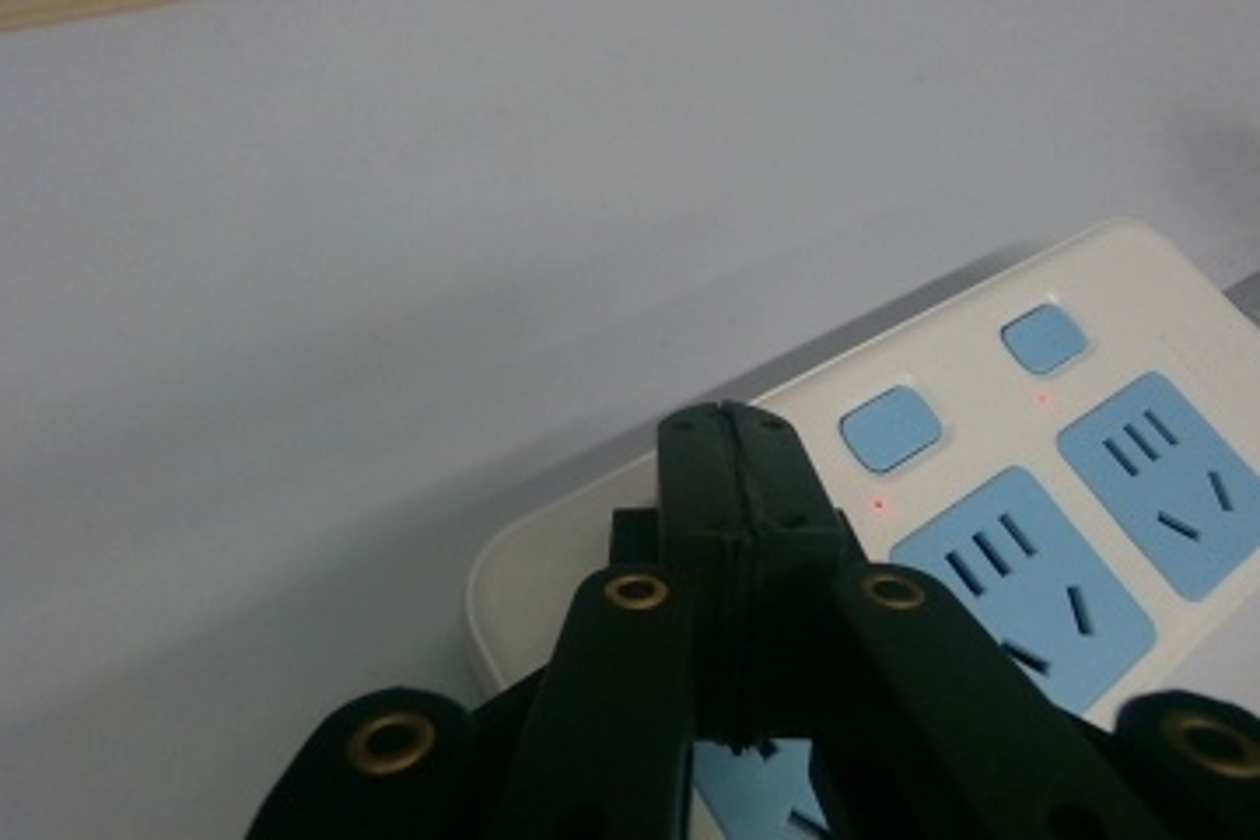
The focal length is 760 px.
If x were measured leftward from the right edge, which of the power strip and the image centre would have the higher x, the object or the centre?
The centre.
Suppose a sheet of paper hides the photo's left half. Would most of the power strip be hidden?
No.
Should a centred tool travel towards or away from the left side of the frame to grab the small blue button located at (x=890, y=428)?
Away from.
